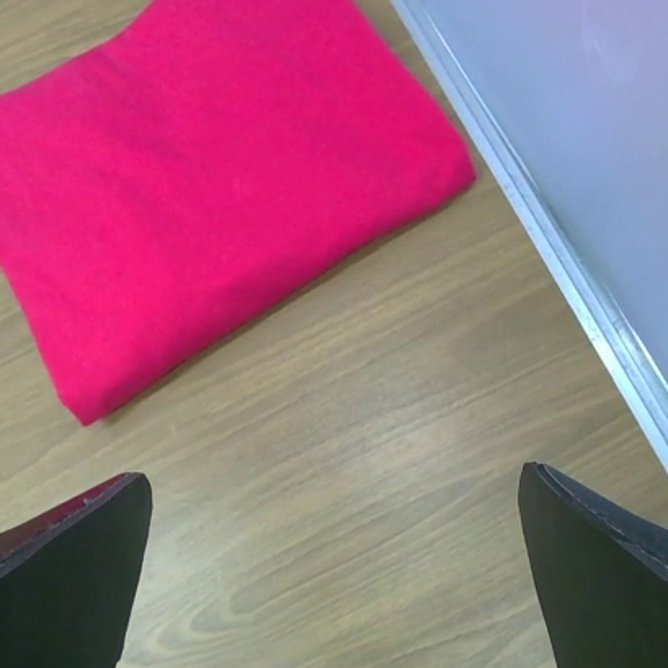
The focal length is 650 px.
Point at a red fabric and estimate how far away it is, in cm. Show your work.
Location: (172, 180)
Endpoints: (6, 275), (398, 60)
Size in the image = √((398 − 6)² + (275 − 60)²) = 447 px
Physical size ≈ 26.6 cm
Distance from the camera = focal length × physical size ÷ size in the image = 650 × 26.6 ÷ 447 = 38.7 cm
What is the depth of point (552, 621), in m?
0.124
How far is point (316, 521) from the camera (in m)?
0.360
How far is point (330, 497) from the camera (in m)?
0.362
